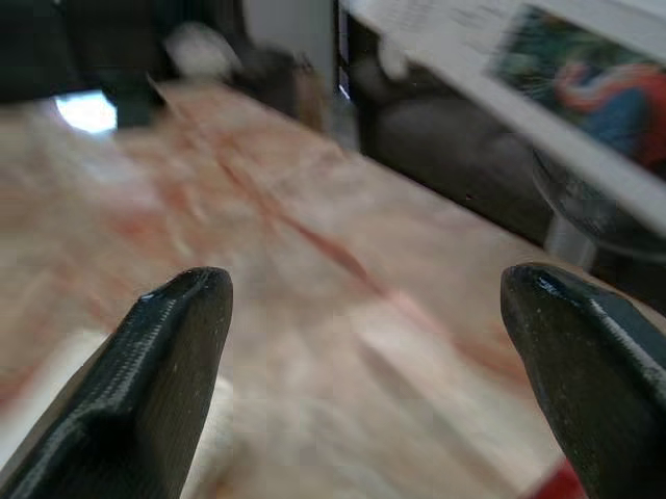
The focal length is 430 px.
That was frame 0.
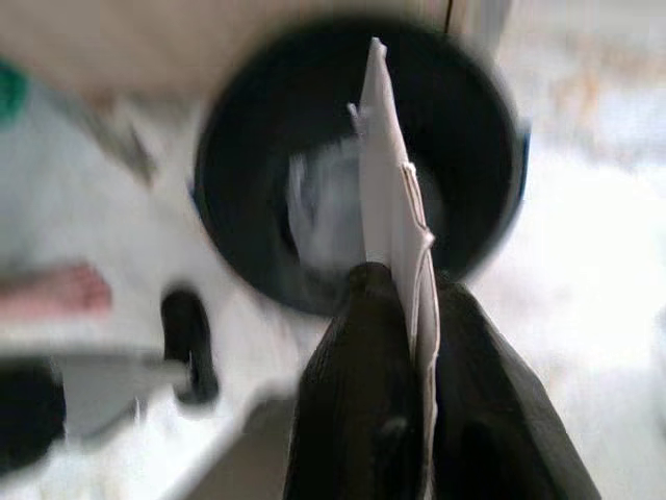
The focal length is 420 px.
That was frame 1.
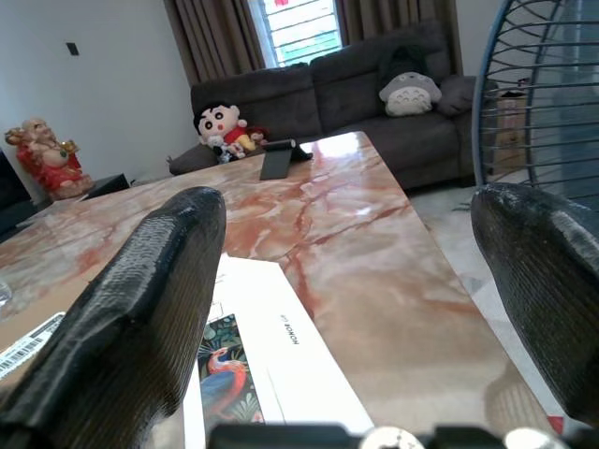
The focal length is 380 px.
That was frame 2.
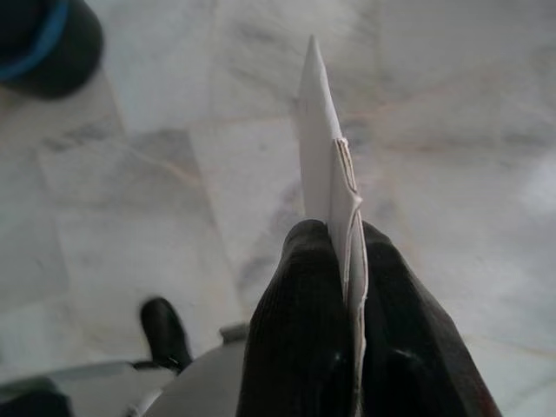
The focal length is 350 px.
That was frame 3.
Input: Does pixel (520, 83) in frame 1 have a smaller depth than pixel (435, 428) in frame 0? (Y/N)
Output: N
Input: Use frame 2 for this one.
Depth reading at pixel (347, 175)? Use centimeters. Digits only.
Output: 64.3
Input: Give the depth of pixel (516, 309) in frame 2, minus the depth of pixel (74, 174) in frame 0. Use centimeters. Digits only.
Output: -38.4
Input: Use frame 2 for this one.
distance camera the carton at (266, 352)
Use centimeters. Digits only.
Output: 26.9
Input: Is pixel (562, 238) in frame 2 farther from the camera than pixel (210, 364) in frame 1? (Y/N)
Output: N
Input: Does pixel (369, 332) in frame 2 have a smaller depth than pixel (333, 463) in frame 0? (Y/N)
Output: N
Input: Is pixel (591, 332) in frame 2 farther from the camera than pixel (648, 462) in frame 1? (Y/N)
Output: N
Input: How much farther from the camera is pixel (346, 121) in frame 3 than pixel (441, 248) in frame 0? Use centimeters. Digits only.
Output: 31.3
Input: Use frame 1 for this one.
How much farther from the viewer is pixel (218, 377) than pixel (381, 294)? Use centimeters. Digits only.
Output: 59.6
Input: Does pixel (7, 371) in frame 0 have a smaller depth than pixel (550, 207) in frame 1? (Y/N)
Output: Y
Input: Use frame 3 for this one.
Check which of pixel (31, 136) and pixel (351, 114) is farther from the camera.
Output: pixel (31, 136)
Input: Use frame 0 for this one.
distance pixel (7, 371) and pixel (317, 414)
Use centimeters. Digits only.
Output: 18.2
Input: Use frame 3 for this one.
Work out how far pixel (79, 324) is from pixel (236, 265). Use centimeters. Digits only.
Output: 34.1
